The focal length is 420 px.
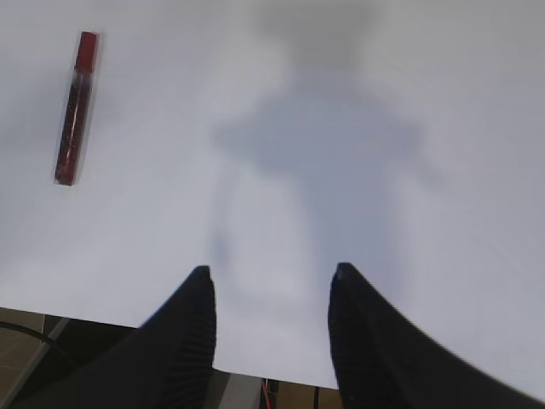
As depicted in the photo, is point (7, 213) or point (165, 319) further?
point (7, 213)

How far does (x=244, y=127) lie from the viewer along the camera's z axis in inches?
14.04

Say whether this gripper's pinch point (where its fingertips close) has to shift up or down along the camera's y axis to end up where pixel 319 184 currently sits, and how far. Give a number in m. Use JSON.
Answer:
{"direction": "up", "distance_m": 0.029}

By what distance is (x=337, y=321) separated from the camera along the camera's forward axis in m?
0.108

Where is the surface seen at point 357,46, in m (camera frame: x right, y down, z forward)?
(0.070, -0.120, 0.355)

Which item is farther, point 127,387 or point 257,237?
point 257,237

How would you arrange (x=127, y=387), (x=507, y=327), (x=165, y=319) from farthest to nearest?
(x=507, y=327) → (x=165, y=319) → (x=127, y=387)

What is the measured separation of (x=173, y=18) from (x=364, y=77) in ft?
0.565

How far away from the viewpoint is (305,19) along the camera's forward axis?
0.358 m

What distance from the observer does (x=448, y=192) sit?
348 mm

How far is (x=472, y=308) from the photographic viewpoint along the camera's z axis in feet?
1.131

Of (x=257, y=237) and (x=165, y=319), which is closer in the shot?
(x=165, y=319)

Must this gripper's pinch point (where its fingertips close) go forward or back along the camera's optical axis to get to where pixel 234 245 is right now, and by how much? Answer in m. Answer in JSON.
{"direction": "forward", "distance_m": 0.232}

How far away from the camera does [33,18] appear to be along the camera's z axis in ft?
1.204

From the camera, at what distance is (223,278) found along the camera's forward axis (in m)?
0.353

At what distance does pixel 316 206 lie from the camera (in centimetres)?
35.2

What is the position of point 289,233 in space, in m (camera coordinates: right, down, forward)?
(0.013, 0.038, 0.352)

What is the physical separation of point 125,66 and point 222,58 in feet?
0.276

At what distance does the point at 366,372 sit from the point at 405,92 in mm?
308

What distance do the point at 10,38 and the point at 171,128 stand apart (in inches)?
6.41

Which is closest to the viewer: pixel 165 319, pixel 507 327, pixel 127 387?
pixel 127 387

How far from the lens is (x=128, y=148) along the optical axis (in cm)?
36.0

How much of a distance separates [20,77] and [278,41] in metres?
0.227

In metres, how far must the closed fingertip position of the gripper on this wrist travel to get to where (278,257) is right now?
0.233

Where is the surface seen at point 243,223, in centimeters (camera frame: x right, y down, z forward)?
(-2.7, 3.0, 35.4)

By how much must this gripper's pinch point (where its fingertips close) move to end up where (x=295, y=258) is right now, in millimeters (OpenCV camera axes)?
(18, 34, 230)

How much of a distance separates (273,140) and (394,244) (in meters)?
0.134
